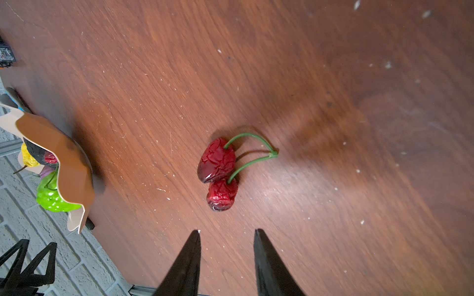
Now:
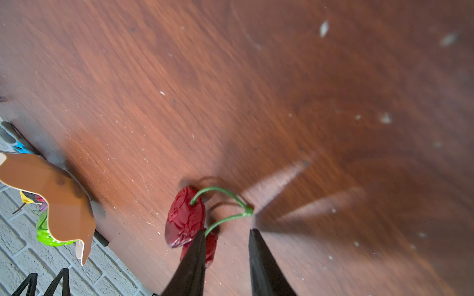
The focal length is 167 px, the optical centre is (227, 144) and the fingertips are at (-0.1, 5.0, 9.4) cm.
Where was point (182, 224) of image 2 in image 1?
[218, 160]
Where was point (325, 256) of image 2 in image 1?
[331, 188]
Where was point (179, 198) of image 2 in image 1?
[213, 144]
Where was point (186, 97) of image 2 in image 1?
[241, 54]
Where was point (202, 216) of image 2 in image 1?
[233, 159]
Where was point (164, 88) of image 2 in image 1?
[223, 47]
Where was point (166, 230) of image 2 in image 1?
[200, 167]
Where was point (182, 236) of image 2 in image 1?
[217, 169]
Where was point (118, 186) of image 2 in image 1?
[136, 150]
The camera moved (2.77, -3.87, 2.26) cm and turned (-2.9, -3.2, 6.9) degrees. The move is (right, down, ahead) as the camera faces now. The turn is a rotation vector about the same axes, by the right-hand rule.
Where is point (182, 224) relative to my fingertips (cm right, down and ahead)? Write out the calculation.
Same point in image 1: (218, 160)
Lens distortion: small
Corrected for the turn = (218, 160) rotated by (2.9, 3.2, -6.9) degrees = (229, 152)
Parallax in y = 152 - 224 = -72 px
Pixels from centre = 152 - 144 = 8 px
Depth = (focal length * move down - pixels from centre * move ahead) / parallax = (167 * (-3.87) - 8 * 2.26) / (-72) = (-646.29 - 18.08) / (-72) = -664.37 / (-72) = 9.2 cm
Right of the camera: about -2.5 cm
Down from the camera: about 4.1 cm
Offset = (right, down, depth) - fingertips = (-2.5, 4.1, 9.2) - (-0.1, 5.0, 9.4) = (-2.4, -0.9, -0.2) cm
Between the fingers? maybe
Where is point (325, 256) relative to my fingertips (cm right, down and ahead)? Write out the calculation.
Same point in image 1: (331, 188)
Lens distortion: small
Corrected for the turn = (331, 188) rotated by (2.9, 3.2, -6.9) degrees = (347, 167)
Parallax in y = 167 - 256 = -89 px
Pixels from centre = 167 - 144 = 23 px
Depth = (focal length * move down - pixels from centre * move ahead) / parallax = (167 * (-3.87) - 23 * 2.26) / (-89) = (-646.29 - 51.98) / (-89) = -698.27 / (-89) = 7.8 cm
Right of the camera: about 4.6 cm
Down from the camera: about 5.0 cm
Offset = (right, down, depth) - fingertips = (4.6, 5.0, 7.8) - (-0.1, 5.0, 9.4) = (4.7, 0.0, -1.6) cm
Between the fingers? maybe
